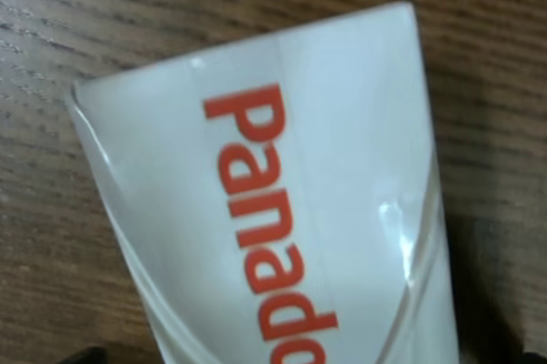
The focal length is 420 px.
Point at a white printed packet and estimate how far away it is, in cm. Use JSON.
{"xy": [258, 140], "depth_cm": 5.8}
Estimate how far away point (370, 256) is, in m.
0.062
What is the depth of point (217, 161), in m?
0.059
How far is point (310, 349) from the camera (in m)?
0.065
